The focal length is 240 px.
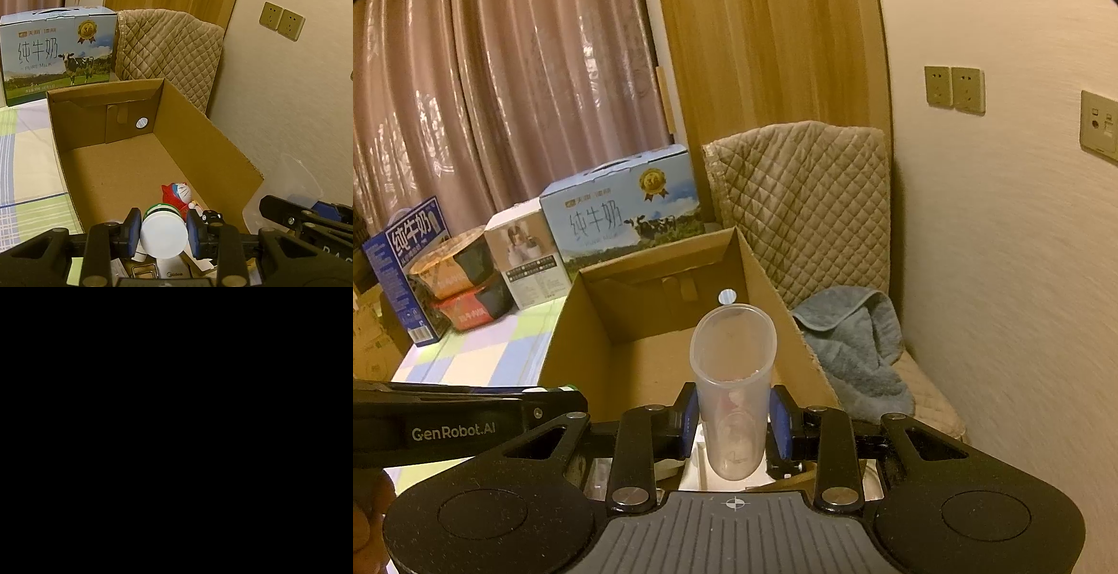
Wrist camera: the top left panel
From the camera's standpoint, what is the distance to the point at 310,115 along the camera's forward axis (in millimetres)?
671

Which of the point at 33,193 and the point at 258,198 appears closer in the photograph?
the point at 258,198

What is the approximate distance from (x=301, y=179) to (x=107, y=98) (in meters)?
0.32

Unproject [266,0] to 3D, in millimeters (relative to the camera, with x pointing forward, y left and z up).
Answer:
(692, -325, 511)

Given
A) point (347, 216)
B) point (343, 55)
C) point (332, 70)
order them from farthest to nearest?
1. point (332, 70)
2. point (343, 55)
3. point (347, 216)

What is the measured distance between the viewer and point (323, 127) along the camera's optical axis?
0.64 meters

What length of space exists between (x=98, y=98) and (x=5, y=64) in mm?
258

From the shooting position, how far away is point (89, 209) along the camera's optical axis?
1.082 ft

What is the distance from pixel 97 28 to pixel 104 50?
2.49 inches

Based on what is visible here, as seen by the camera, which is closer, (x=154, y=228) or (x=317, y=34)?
(x=154, y=228)

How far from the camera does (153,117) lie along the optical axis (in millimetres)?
475

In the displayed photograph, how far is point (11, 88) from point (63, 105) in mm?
228

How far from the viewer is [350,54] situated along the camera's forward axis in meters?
0.51

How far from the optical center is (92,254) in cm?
7.2

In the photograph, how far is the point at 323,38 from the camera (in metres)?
0.57

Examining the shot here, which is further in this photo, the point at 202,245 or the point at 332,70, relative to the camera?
the point at 332,70

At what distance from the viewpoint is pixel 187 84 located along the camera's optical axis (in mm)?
856

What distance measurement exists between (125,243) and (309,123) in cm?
74.9

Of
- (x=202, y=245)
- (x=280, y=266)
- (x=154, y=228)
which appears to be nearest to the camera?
(x=280, y=266)

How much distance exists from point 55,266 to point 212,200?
1.082ft

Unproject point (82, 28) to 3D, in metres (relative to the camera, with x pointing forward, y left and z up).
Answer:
(0.461, 0.208, 0.261)

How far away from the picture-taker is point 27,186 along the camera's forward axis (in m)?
0.33

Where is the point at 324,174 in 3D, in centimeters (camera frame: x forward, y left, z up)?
(65.8, -48.0, -9.3)
